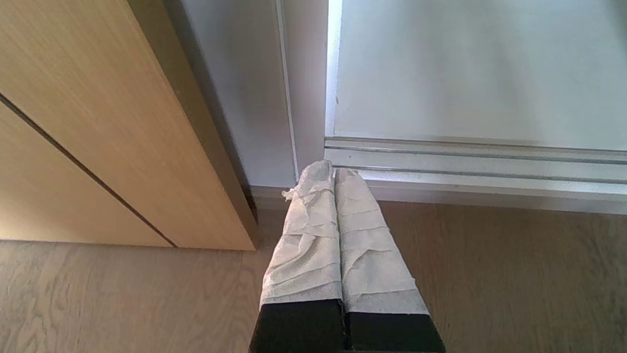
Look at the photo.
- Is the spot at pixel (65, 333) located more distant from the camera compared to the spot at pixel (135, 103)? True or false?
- True.
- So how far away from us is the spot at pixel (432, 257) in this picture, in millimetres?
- 749 mm.
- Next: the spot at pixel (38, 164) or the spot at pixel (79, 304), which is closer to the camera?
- The spot at pixel (38, 164).
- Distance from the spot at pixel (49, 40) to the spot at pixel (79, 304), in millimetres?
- 594 mm.
